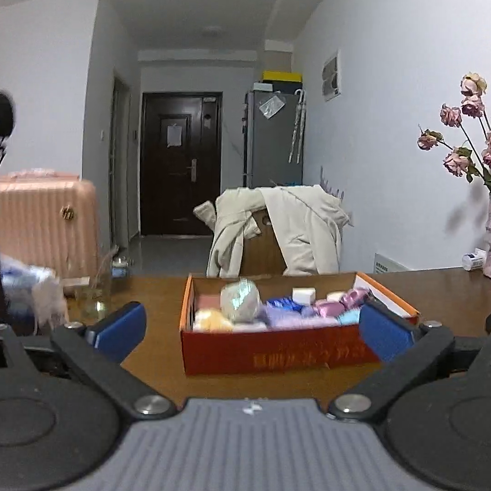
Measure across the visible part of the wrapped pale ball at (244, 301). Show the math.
Physical size ≈ 5.9 cm
Opposite edges: (220, 308), (260, 298)
Size in the image = √((260 − 220)² + (308 − 298)²) = 41 px
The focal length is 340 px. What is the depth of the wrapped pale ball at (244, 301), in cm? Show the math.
Depth = focal length × physical size ÷ size in the image = 340 × 5.9 ÷ 41 = 48.9 cm
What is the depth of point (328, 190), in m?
2.56
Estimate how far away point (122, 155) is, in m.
3.93
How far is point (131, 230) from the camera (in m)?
4.47
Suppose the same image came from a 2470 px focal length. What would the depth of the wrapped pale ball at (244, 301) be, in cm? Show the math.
Depth = focal length × physical size ÷ size in the image = 2470 × 5.9 ÷ 41 = 355.4 cm
